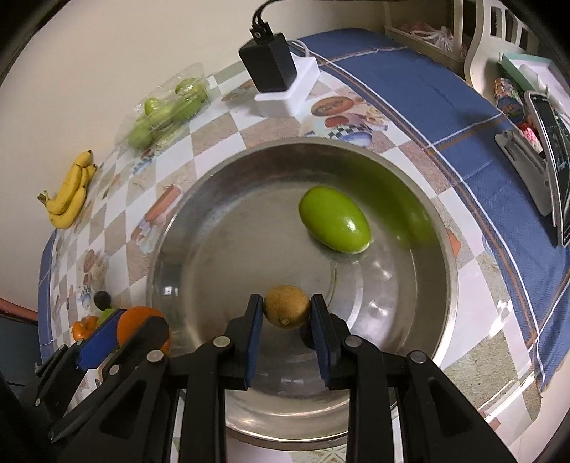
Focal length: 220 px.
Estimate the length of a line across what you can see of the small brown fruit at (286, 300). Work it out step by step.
Physical span ≈ 2.4 cm
Edge pixels: (284, 329), (288, 285)
Span in pixels = √((288 − 284)² + (329 − 285)²) = 44 px
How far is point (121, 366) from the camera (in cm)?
7.2
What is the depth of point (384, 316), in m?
0.134
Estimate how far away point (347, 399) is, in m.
0.118
